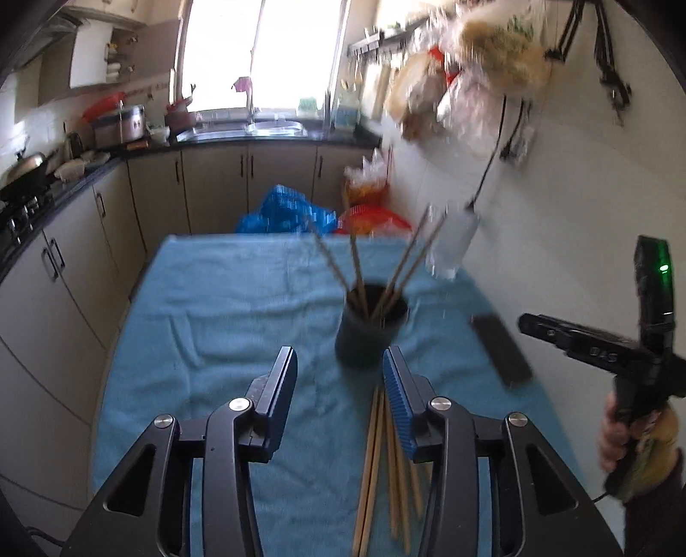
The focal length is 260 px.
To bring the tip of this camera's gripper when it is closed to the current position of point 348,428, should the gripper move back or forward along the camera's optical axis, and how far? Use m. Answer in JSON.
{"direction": "forward", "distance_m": 0.159}

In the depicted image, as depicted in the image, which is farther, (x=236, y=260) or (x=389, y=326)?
(x=236, y=260)

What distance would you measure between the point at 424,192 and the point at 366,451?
0.948m

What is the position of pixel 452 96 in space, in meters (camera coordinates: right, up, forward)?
(0.300, 0.508, 0.524)

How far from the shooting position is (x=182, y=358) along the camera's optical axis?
0.311 meters

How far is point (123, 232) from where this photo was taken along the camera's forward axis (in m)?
1.070

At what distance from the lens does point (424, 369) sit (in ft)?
1.221

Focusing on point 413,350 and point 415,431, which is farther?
point 413,350

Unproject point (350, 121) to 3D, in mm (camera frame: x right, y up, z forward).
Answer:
(62, 1112, 1544)

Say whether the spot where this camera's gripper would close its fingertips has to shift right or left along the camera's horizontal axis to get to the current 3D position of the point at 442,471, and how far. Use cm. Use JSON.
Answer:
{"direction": "right", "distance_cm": 2.6}

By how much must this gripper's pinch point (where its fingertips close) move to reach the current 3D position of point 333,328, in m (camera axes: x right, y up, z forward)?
(-0.012, -0.032, 0.277)

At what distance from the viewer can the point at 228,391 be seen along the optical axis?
294mm

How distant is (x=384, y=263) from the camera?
56.8cm

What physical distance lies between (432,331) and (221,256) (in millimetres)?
428

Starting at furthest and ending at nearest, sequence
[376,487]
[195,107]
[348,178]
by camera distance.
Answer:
[195,107] > [348,178] > [376,487]

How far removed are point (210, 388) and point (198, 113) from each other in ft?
6.379

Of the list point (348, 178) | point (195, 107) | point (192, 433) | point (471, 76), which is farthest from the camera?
point (195, 107)

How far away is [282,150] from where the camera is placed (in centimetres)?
122.4

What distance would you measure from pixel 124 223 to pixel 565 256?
72.36 inches

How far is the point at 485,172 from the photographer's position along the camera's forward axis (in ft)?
2.057

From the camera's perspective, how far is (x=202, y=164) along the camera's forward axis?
45.29 inches

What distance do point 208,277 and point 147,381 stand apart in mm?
228

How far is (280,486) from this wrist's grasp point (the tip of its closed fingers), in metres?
0.213

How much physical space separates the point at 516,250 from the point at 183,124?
1835mm

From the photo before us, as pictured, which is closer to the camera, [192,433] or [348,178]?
[192,433]

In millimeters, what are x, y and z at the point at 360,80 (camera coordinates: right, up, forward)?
(126, 1339, 1334)

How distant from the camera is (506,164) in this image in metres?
0.557
